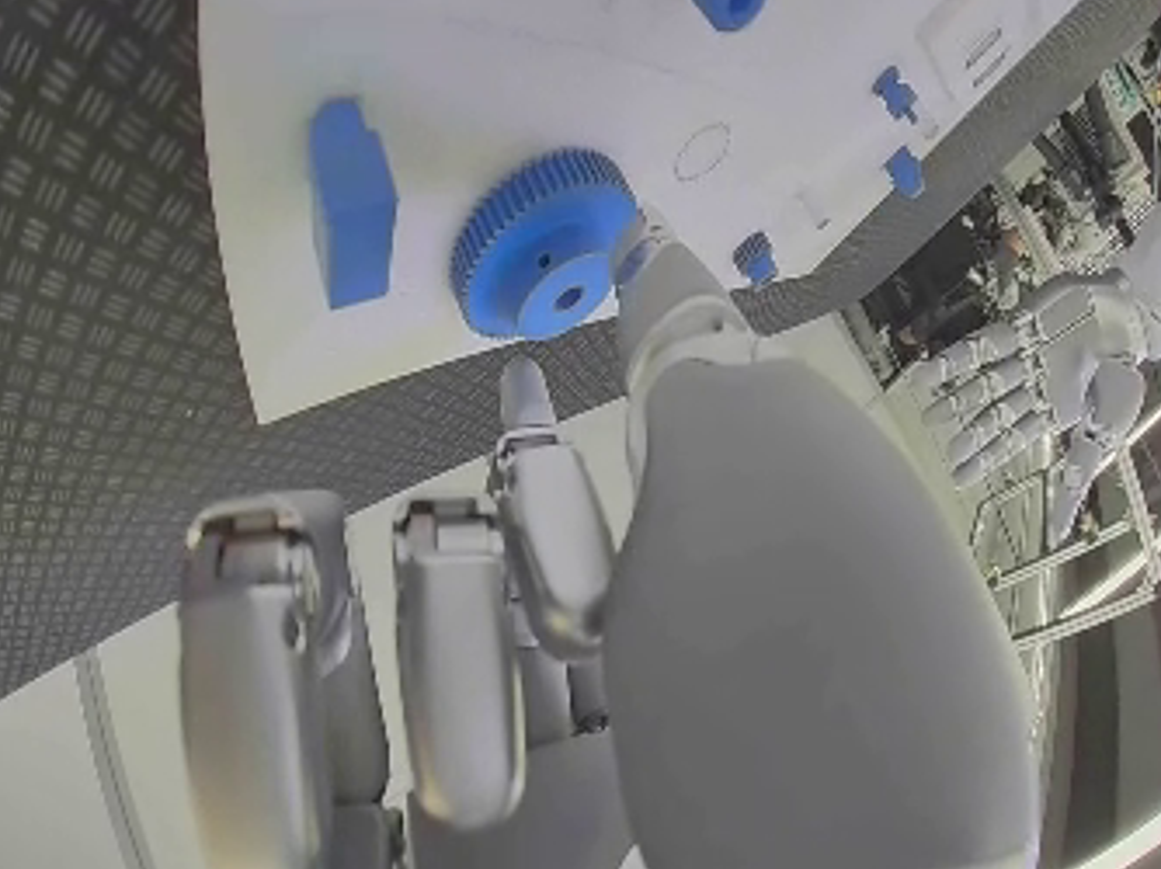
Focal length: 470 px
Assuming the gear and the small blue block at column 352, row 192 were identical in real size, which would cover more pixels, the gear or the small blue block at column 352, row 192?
The small blue block.

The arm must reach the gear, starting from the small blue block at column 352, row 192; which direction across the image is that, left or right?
Right.

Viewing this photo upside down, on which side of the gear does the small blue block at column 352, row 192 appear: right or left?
Right.

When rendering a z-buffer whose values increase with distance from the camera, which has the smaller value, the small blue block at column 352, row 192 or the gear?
The small blue block.

